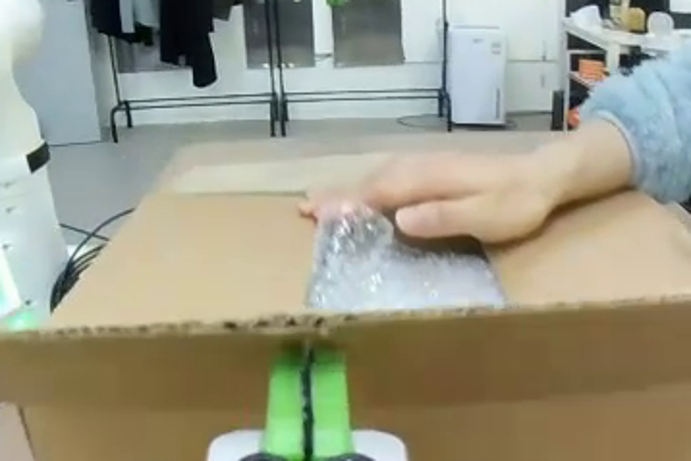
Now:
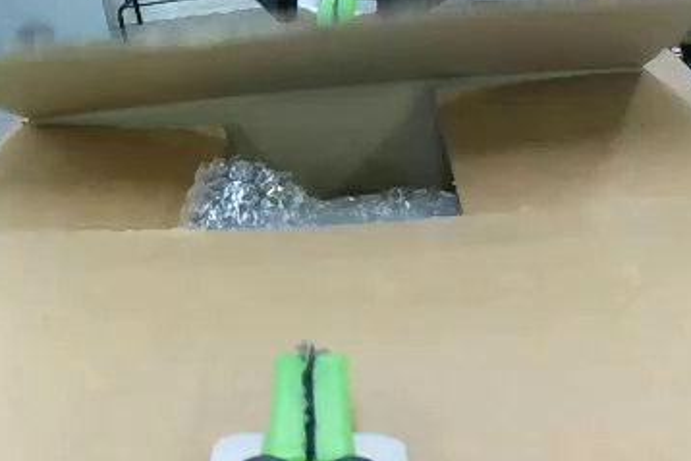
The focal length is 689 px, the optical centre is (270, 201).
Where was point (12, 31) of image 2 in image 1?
hidden
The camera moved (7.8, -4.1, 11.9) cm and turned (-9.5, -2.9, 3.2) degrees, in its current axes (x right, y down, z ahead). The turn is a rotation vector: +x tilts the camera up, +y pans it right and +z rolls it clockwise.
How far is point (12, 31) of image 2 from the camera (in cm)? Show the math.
In image 1: hidden, so can't triangulate
Depth ~ 396.2 cm
